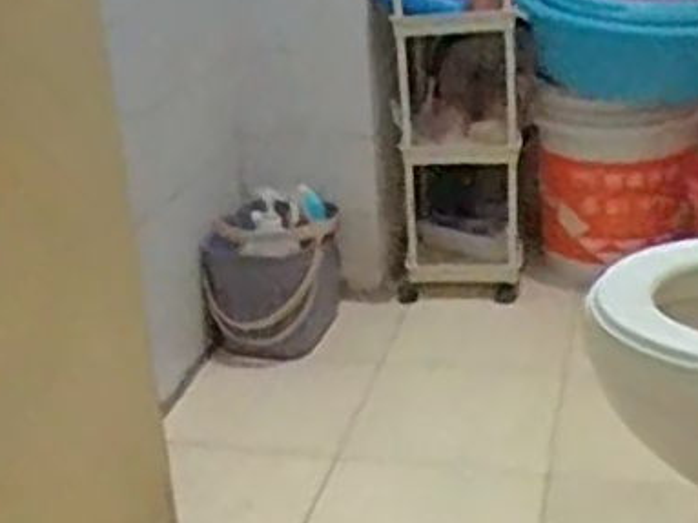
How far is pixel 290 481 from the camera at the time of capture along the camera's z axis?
1.64 m

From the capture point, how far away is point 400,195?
213.2 centimetres

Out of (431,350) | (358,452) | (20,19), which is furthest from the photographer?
(431,350)

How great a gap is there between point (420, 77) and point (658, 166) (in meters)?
0.45

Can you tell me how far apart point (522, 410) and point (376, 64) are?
682 millimetres

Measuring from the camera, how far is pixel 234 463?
5.535 feet

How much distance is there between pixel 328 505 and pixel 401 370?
358 millimetres

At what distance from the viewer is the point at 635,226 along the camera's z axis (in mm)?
2118

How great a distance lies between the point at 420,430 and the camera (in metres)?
1.71

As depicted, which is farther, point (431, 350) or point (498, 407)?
point (431, 350)

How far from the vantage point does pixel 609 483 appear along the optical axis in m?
1.55

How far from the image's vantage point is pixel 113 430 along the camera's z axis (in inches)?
49.10

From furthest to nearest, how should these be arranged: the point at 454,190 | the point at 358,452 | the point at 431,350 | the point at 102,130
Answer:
the point at 454,190 → the point at 431,350 → the point at 358,452 → the point at 102,130

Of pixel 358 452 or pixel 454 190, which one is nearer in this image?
pixel 358 452

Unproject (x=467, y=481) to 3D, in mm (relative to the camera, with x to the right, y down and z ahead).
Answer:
(160, 298, 1599)

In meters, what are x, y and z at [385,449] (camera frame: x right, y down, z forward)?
(0.052, 0.268, 1.683)

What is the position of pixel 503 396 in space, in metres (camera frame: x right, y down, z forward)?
(0.230, 0.201, 1.766)

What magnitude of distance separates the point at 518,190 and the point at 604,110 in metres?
0.20

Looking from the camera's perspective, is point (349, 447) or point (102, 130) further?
point (349, 447)

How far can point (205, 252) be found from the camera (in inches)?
78.53

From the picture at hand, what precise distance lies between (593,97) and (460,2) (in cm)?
28.6

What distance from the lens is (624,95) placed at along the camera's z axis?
2079 mm

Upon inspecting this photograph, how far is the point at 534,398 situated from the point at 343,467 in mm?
306
